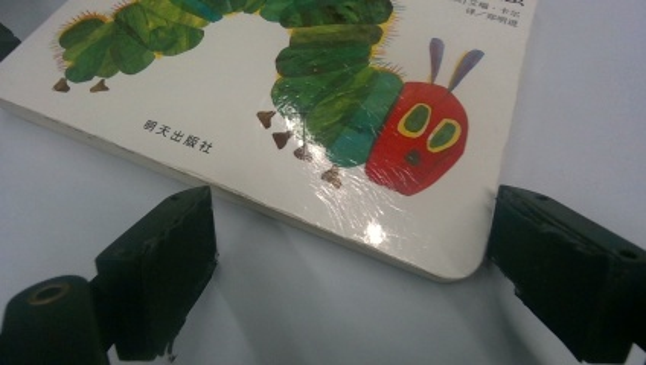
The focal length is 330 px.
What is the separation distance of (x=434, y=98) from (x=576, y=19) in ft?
0.284

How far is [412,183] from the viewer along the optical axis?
100 mm

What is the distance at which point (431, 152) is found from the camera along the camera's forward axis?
104 mm

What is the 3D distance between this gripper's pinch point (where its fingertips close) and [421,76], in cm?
5.1

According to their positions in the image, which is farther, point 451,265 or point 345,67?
point 345,67

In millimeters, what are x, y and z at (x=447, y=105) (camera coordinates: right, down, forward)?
(42, -26, 111)

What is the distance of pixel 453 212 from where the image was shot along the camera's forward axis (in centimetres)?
9.7

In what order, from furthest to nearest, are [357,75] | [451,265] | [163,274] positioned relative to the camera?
[357,75] > [451,265] > [163,274]

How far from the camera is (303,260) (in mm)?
102

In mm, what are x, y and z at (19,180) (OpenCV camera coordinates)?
(-110, -1, 119)

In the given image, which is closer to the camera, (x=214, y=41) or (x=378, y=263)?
(x=378, y=263)

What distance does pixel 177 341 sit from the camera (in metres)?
0.094

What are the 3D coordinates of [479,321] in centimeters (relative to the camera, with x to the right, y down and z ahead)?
(4.4, 3.9, 9.2)

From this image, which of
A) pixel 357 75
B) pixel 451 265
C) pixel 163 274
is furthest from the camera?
pixel 357 75

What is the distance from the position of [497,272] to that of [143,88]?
5.15 inches

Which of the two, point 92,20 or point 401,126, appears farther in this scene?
point 92,20

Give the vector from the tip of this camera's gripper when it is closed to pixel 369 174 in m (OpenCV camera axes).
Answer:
(0.006, -0.009, -0.011)

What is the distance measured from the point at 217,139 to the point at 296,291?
5.4 cm

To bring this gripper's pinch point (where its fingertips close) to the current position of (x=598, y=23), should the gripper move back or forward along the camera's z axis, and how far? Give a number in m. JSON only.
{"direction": "forward", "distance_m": 0.026}

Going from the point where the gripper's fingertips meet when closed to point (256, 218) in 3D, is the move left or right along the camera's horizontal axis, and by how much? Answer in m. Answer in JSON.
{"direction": "left", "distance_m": 0.030}

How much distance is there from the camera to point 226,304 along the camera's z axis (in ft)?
0.320

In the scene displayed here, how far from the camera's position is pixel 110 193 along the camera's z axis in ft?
0.377

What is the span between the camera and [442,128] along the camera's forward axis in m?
0.107

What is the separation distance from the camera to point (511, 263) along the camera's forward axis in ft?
0.256

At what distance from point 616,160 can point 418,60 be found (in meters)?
0.075

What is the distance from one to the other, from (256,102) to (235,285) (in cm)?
6.0

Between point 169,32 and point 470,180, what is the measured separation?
0.121 meters
